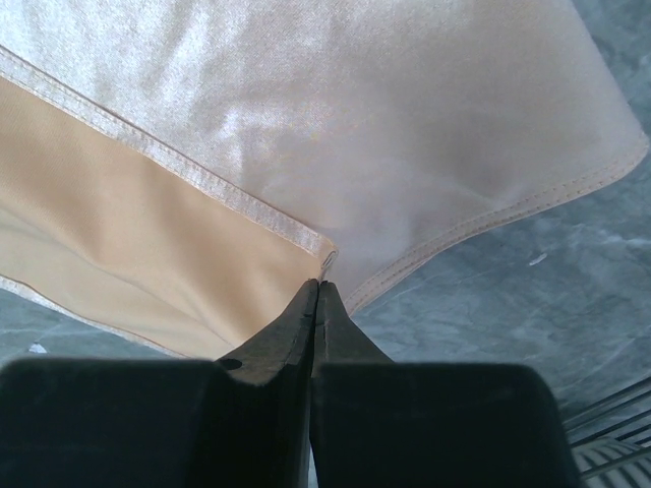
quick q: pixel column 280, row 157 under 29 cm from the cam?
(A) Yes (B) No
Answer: (A)
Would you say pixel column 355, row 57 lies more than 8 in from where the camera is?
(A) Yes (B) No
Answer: (B)
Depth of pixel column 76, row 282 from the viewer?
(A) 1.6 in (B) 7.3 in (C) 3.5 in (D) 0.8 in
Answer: (B)
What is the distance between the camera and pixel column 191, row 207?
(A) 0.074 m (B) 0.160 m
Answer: (B)
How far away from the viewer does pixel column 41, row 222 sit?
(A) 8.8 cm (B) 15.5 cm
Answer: (B)
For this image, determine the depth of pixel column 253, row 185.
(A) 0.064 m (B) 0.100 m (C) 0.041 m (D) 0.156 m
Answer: (D)
